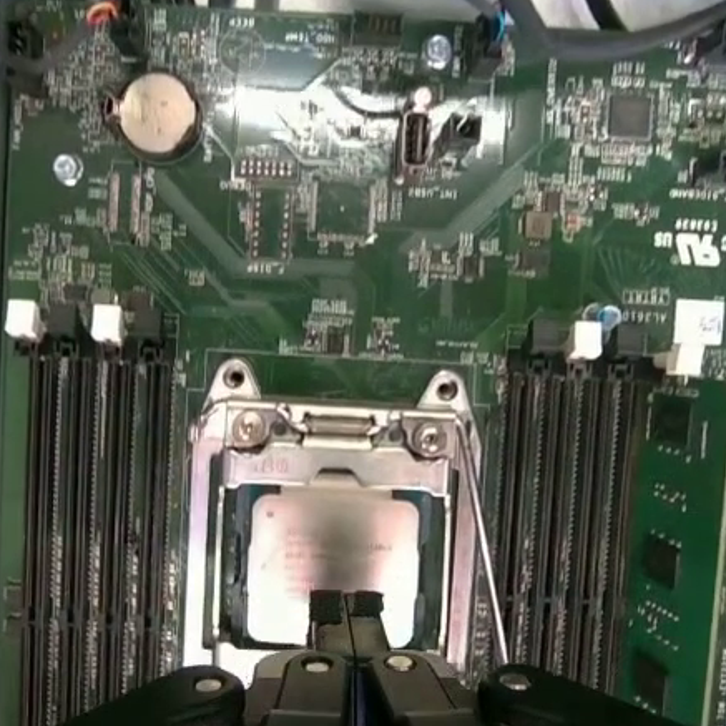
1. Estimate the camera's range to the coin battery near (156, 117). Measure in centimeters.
Looks like 16.5 centimeters.
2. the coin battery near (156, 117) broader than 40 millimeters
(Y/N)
N
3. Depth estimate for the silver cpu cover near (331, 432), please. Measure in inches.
Depth: 6.6 inches.
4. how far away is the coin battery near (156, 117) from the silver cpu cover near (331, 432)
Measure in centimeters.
9.1 centimeters or so.
